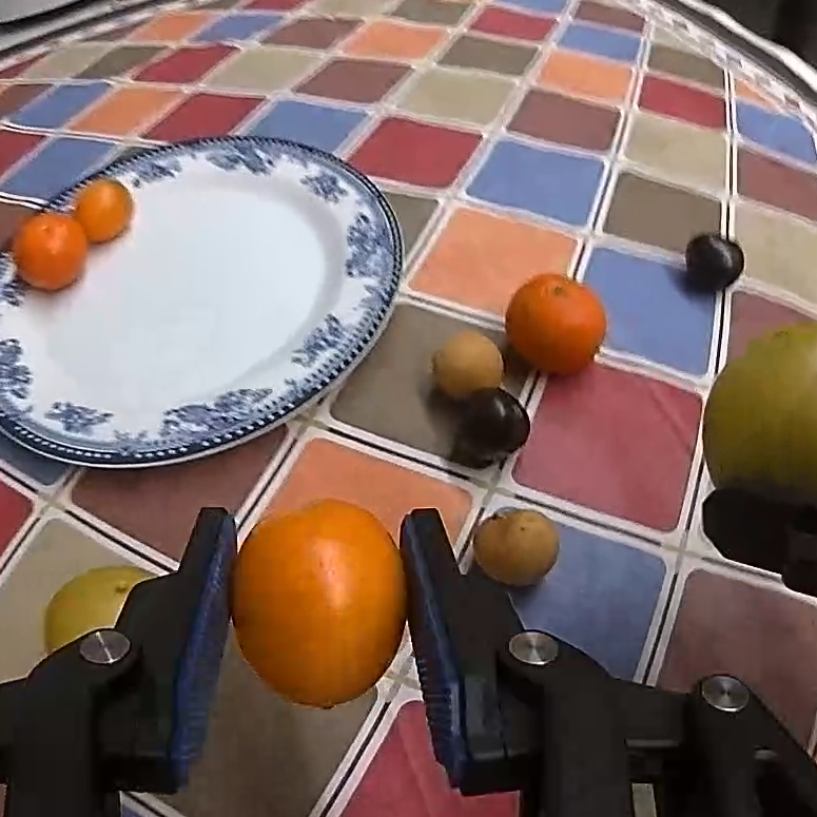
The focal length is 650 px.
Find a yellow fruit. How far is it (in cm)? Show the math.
Pixel: (468, 367)
Endpoints: (433, 374), (500, 352)
Size in the image = sqrt((500 - 433)^2 + (374 - 352)^2) = 71 px
Real size ≈ 2.7 cm
Distance from the camera = focal length * real size / size in the image = 650 * 2.7 / 71 = 24.7 cm
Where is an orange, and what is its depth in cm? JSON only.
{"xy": [315, 581], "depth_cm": 10.4}
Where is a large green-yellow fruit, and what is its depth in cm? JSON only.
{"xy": [808, 410], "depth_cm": 10.1}
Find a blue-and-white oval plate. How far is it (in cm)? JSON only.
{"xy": [251, 277], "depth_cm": 30.3}
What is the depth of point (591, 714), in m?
0.06
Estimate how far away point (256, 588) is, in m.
0.11
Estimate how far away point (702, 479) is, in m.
0.21
